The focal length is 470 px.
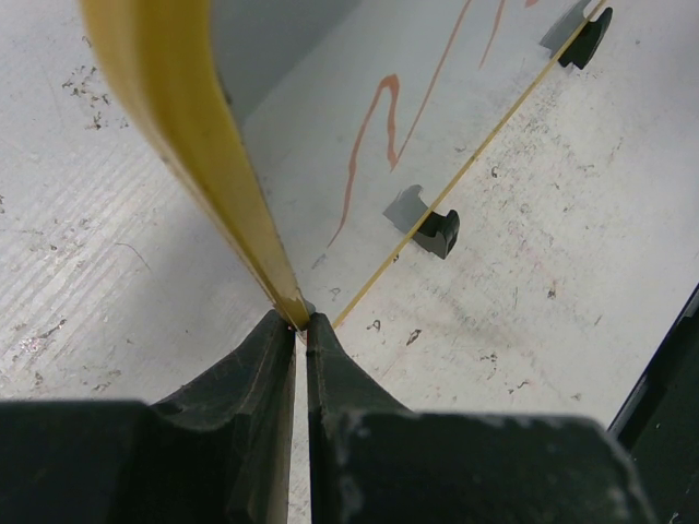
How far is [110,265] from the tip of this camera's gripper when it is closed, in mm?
101

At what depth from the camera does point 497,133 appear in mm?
271

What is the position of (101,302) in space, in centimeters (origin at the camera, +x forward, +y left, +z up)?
(19.5, 10.7, -1.8)

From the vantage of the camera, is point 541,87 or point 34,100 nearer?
point 34,100

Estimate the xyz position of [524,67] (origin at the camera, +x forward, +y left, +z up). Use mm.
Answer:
(276, -99, 111)

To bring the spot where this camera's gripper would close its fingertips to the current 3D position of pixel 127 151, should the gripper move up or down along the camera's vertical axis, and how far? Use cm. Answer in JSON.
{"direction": "up", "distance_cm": 6.7}

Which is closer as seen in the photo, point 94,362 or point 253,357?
point 253,357

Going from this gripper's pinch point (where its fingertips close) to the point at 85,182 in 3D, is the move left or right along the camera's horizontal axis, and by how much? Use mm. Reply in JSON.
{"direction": "left", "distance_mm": 95}

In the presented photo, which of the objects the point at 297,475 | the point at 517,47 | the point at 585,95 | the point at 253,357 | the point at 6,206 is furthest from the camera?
the point at 585,95

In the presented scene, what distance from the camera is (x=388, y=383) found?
0.251 metres

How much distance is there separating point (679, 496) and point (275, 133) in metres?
0.367

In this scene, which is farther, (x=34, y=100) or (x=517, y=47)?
(x=517, y=47)

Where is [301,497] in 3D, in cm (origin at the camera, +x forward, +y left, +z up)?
(23.6, 2.4, -11.9)

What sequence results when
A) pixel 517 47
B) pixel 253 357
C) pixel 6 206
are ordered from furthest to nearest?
pixel 517 47
pixel 6 206
pixel 253 357

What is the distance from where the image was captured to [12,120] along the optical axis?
0.589 feet

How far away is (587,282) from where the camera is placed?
302 millimetres

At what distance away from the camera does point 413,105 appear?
9.91 inches

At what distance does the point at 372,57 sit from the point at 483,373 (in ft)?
0.599

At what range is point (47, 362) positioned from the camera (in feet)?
0.616

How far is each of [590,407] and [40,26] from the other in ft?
1.175

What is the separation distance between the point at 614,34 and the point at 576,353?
19.7 centimetres

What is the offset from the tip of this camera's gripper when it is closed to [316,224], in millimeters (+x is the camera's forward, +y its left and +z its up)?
(85, 1, 37)

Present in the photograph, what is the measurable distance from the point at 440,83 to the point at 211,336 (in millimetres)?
177

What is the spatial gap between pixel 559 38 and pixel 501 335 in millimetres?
176

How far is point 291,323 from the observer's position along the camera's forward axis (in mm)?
129

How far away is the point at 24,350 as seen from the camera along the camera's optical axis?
184 mm

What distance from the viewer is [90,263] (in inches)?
7.59
